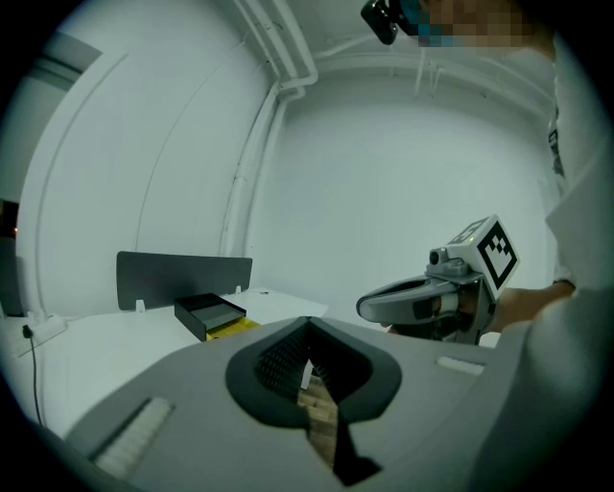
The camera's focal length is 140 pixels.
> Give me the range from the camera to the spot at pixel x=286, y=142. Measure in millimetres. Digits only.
1358
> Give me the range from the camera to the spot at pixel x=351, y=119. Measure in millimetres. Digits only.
1140
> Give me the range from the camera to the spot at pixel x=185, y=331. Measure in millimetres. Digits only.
400
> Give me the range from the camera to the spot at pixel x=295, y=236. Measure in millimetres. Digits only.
1178
